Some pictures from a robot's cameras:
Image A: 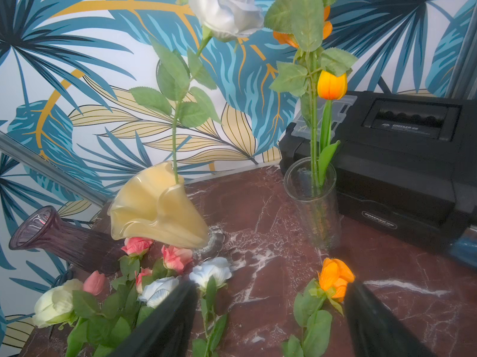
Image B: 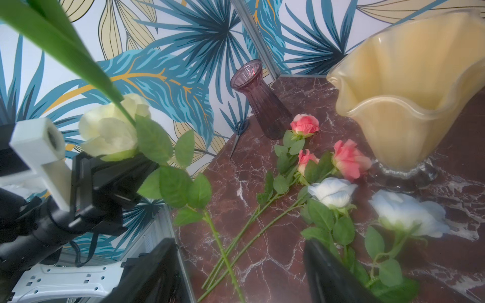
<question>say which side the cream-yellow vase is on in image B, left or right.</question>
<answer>right</answer>
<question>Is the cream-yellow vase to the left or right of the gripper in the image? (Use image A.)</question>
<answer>left</answer>
